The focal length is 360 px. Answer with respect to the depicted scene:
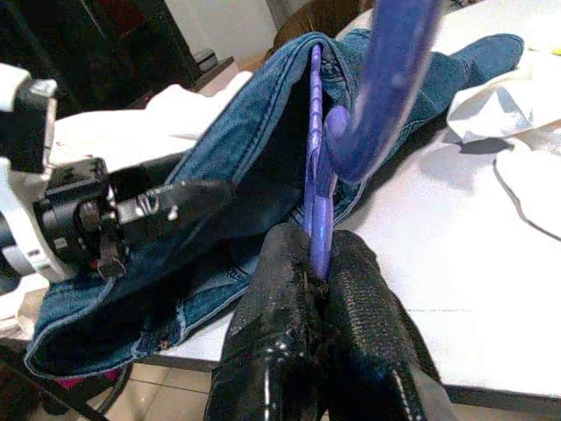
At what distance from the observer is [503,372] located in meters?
0.158

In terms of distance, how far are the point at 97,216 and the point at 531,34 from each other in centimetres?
47.7

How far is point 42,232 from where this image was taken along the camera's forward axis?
18.4 cm

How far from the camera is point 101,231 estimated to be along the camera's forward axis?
192 millimetres

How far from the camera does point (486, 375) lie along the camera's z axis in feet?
0.525

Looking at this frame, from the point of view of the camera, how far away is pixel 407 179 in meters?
0.289

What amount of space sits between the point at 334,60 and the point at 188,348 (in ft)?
0.694

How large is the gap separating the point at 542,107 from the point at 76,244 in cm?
28.7

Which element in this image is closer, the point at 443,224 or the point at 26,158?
the point at 26,158

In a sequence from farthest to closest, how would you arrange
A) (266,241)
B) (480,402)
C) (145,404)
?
(145,404), (480,402), (266,241)

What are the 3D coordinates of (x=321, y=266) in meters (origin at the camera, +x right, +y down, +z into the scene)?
(0.008, 0.012, 0.073)

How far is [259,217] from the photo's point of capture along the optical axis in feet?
0.834

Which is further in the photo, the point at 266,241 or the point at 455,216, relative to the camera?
the point at 455,216

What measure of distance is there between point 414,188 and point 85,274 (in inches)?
9.49

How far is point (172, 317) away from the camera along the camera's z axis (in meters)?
0.273

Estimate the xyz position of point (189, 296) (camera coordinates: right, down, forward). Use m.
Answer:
(-0.073, 0.070, 0.278)

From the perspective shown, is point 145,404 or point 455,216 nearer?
point 455,216

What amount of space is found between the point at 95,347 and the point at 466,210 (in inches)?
11.25

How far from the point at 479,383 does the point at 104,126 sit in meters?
0.536

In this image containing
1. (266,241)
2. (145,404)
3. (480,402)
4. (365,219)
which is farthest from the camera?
(145,404)

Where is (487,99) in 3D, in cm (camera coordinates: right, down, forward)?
(14.5, -7.7, 24.7)

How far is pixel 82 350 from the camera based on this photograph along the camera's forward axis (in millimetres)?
257

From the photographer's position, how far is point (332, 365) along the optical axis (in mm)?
60
